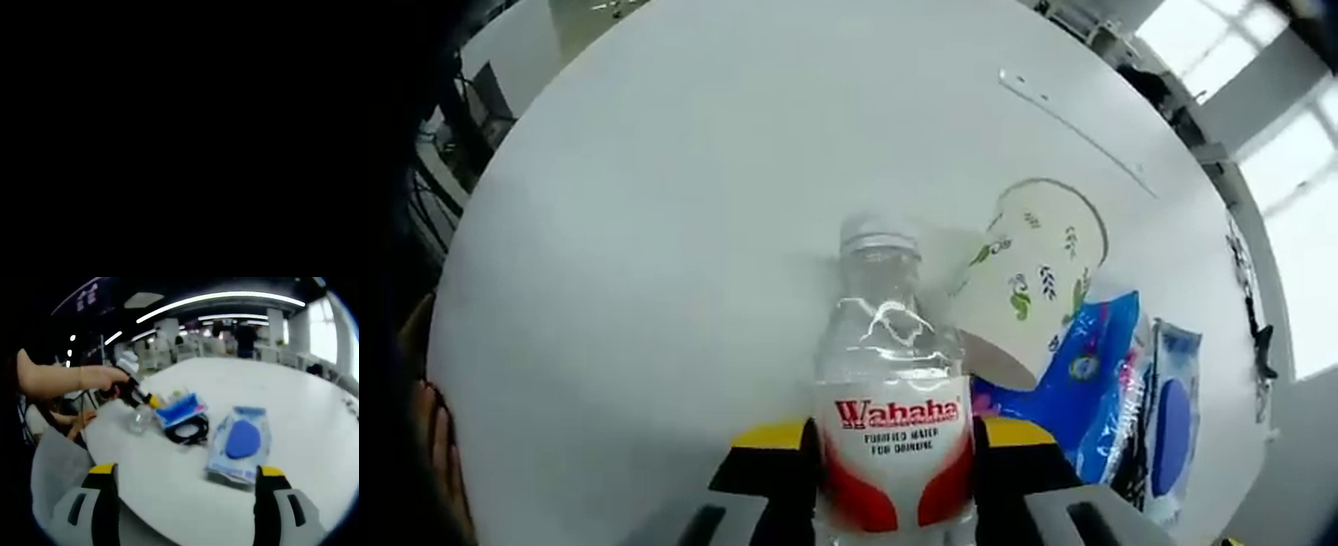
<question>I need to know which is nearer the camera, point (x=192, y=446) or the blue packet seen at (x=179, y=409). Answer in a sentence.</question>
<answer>Pretty sure it's point (x=192, y=446).</answer>
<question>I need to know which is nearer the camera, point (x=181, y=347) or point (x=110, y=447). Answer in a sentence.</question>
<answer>Pretty sure it's point (x=110, y=447).</answer>
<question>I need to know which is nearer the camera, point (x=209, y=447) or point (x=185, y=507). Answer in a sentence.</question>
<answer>Pretty sure it's point (x=185, y=507).</answer>
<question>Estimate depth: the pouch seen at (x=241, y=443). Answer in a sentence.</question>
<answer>It's about 22.4 cm away.</answer>
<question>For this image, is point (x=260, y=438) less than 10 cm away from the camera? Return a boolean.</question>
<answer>false</answer>
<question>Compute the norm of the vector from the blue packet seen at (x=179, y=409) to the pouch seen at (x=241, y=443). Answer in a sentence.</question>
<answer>That's roughly 18.5 cm.</answer>
